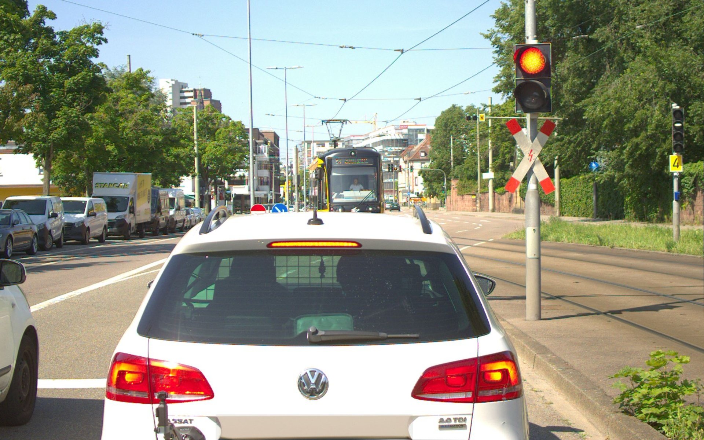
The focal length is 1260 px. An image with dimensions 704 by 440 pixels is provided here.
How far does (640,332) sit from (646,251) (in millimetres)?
18469

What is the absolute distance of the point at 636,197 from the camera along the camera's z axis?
6204 centimetres

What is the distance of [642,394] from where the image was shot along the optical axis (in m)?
8.03

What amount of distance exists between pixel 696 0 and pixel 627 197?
517 inches

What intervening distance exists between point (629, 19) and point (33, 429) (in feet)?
164

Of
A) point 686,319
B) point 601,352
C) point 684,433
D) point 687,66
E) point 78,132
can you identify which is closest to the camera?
point 684,433

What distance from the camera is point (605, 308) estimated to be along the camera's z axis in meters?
15.5

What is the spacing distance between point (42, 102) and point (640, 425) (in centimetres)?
4252

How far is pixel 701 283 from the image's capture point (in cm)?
1961

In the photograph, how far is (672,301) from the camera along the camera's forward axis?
16260mm

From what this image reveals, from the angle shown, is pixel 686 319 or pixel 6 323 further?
pixel 686 319

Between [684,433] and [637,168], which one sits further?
[637,168]

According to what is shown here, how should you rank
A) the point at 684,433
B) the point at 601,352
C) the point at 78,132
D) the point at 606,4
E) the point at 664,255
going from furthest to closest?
the point at 606,4 > the point at 78,132 > the point at 664,255 > the point at 601,352 > the point at 684,433

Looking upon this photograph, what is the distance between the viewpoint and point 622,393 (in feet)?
25.3

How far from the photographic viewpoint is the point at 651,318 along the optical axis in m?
14.2

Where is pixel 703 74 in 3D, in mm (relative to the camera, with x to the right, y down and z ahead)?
(14572, -5768, 51713)

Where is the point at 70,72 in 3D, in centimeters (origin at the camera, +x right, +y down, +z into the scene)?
(-1273, -647, 5721)

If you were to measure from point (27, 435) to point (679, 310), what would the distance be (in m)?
9.05

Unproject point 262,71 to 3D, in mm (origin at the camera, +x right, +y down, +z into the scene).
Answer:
(-3404, -5571, 48918)

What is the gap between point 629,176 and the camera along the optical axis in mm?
56402

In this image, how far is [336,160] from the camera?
159ft

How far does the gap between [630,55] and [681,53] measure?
5432 mm

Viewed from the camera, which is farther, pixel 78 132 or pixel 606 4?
pixel 606 4
